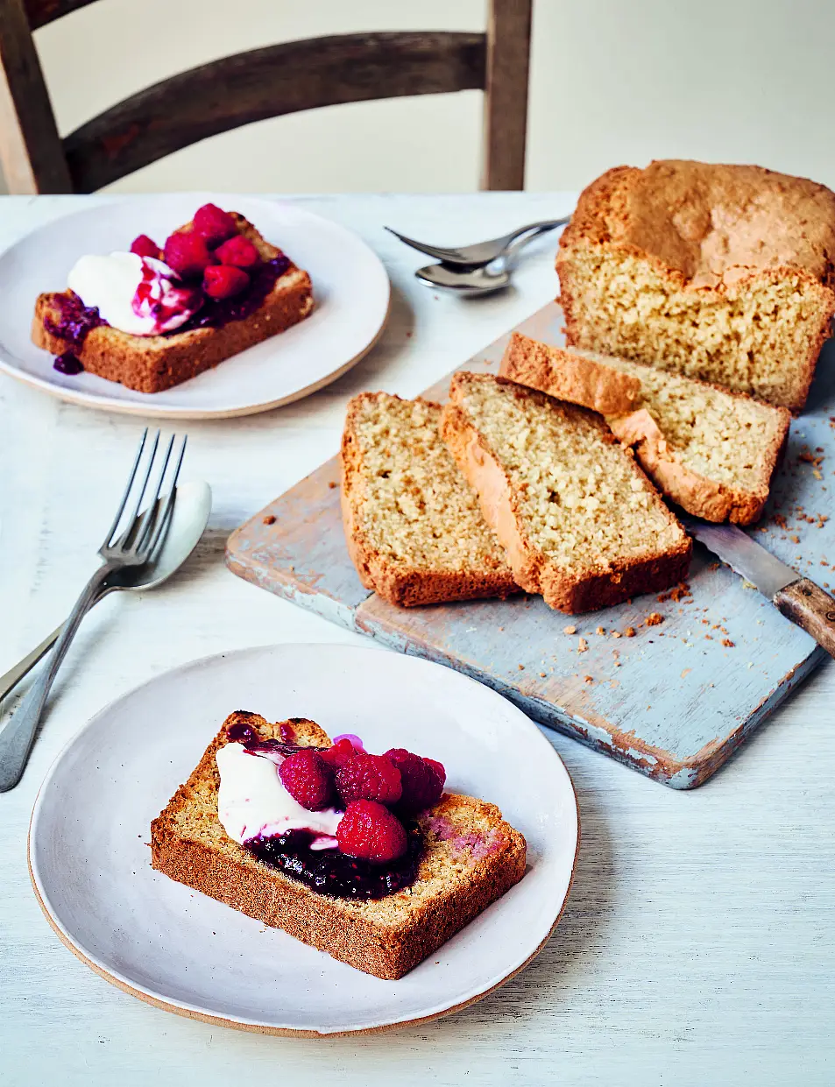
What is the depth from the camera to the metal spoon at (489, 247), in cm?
134.5
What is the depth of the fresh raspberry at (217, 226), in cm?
127.4
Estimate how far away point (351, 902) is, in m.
0.955
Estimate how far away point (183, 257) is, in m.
1.249
